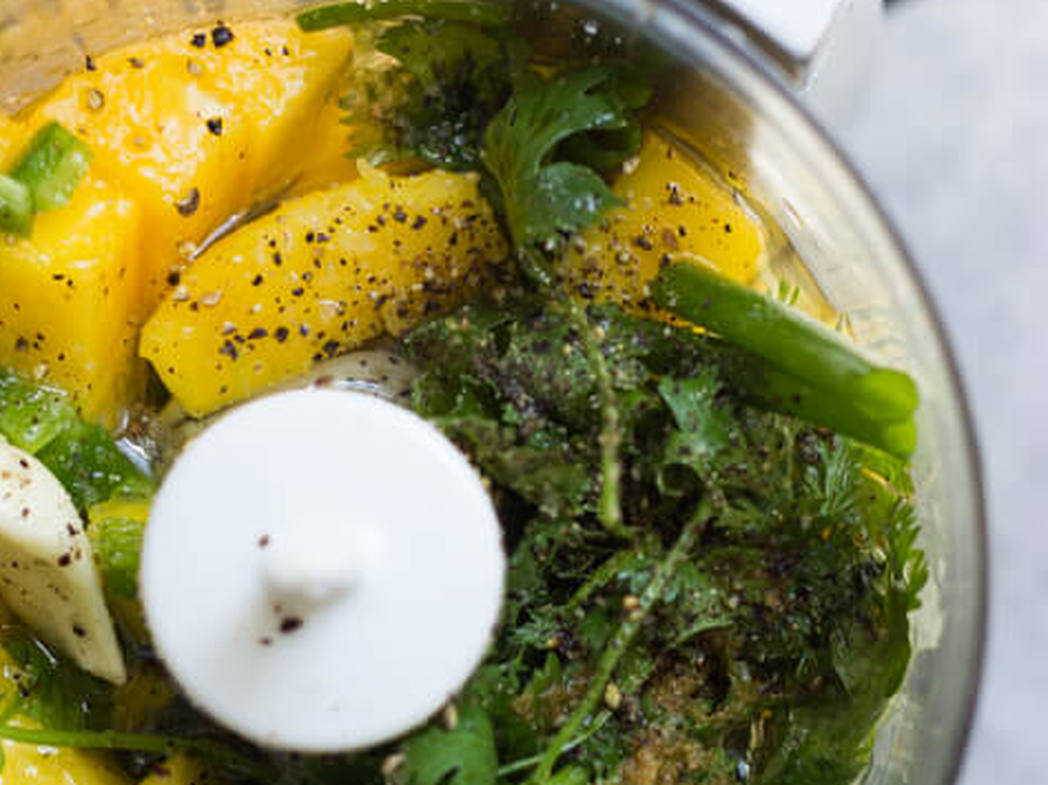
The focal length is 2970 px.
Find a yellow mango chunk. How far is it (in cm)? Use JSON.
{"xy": [317, 284], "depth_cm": 33.1}
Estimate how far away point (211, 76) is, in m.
0.334
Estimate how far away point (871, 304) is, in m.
0.335
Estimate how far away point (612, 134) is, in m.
0.332
